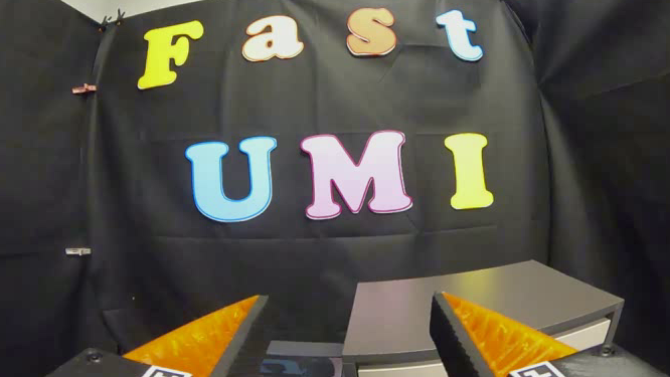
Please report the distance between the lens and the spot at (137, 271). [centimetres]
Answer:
~102.3 cm
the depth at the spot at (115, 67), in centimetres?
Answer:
~106.2 cm
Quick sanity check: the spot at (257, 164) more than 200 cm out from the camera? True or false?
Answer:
False
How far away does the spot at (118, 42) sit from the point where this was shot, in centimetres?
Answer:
~107.1 cm
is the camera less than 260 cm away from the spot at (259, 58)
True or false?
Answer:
True
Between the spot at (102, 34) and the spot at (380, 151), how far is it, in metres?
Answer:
~1.387 m
